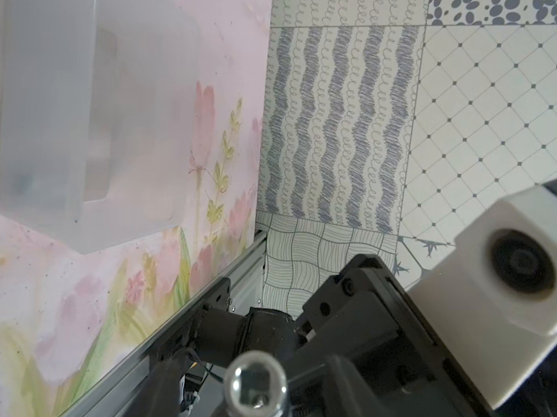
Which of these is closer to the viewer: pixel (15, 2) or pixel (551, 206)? pixel (551, 206)
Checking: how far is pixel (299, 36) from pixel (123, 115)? 49.5 centimetres
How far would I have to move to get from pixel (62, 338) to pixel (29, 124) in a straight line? 16.4 centimetres
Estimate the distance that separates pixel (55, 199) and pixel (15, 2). 11.3 centimetres
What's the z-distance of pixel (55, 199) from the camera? 18.0 centimetres
